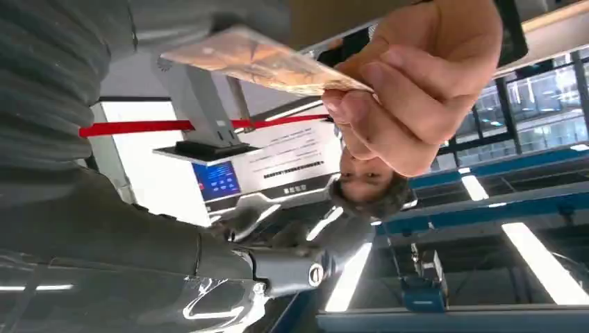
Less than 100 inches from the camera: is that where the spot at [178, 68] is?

Yes.

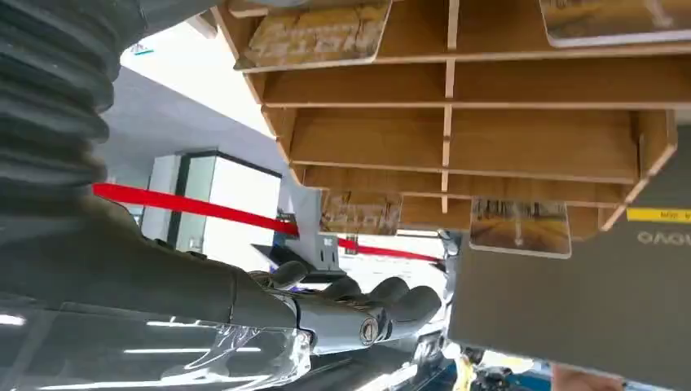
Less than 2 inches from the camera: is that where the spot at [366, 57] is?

No.

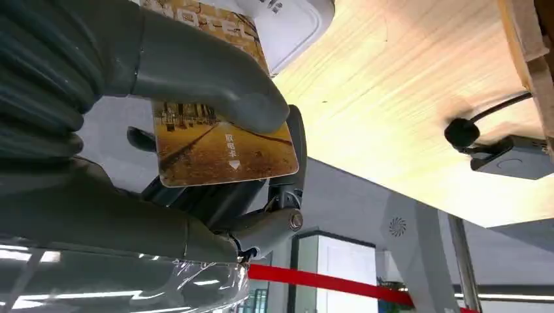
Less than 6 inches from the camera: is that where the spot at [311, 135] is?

No.

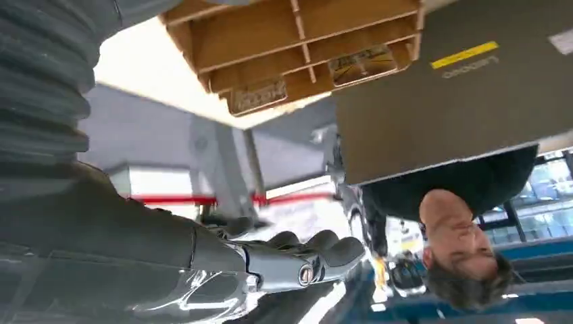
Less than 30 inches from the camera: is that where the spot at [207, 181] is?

No.

